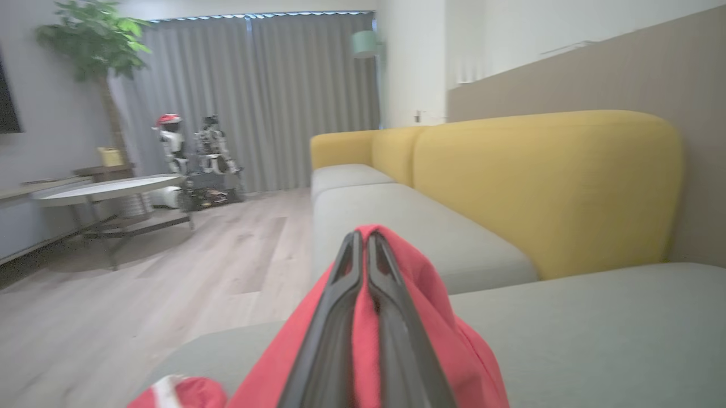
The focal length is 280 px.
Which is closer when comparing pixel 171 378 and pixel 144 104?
pixel 171 378

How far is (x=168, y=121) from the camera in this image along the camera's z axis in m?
3.027

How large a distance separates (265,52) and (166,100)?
4.316 ft

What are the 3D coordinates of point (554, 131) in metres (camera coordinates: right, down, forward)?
(0.473, -0.211, 0.672)

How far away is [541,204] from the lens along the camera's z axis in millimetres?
696

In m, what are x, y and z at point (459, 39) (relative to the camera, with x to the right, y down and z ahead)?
(0.607, -1.119, 1.725)

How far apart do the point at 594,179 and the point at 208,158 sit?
340.1 cm

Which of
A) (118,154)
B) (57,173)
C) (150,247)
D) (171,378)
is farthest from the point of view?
(118,154)

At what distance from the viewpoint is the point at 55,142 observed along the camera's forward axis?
2112 millimetres

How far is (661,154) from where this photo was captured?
57.2 centimetres

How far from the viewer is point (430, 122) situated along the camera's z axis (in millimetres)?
2075

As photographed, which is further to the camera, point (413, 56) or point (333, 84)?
point (333, 84)

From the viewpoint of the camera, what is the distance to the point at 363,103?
11.865 ft

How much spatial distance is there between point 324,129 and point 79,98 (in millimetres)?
2426

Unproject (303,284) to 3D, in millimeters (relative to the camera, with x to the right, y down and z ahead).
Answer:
(-279, 318, 1287)

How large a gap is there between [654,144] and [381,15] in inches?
131.42

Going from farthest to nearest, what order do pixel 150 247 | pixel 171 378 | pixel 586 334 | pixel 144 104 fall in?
pixel 144 104
pixel 150 247
pixel 586 334
pixel 171 378

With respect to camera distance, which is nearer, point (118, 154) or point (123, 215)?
point (118, 154)

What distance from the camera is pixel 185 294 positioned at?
1.269 metres

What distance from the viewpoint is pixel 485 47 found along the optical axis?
5.768 ft

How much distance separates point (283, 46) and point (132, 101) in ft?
6.269

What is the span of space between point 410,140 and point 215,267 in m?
1.346

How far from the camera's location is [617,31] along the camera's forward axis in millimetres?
968
